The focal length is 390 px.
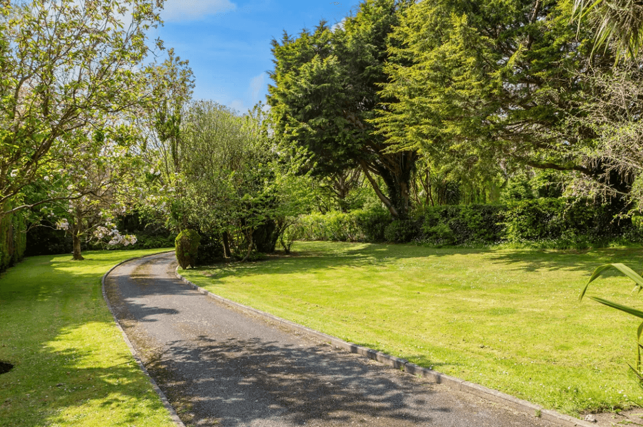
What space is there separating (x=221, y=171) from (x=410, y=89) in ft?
34.6

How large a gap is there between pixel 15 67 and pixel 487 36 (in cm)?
1646

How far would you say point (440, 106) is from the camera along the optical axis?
1622cm

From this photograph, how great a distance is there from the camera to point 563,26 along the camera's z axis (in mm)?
13594

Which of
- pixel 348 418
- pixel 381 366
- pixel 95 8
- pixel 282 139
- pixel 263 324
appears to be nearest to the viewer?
pixel 348 418

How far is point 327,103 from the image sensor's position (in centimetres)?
2464

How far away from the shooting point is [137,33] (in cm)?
802

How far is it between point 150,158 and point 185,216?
11810mm

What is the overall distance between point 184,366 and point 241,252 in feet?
55.0

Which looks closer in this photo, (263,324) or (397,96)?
(263,324)

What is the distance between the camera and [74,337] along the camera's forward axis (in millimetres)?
8914

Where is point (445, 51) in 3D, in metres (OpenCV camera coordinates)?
(5.08, -6.64, 15.91)

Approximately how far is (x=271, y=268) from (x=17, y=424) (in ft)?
48.8

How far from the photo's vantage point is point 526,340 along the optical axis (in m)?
7.11

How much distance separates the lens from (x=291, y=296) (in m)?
12.8

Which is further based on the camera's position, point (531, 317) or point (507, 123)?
point (507, 123)

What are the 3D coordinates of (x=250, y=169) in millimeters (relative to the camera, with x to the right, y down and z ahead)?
(-3924, -2444, 21656)

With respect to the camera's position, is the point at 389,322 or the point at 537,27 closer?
the point at 389,322

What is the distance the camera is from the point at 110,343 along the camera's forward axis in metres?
8.33

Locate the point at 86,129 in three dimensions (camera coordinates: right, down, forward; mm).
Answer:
(-4871, -1740, 8078)

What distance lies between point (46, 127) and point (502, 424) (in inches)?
337

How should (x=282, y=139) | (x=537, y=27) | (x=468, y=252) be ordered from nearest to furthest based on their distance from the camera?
(x=537, y=27), (x=468, y=252), (x=282, y=139)

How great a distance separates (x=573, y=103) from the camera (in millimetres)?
14328
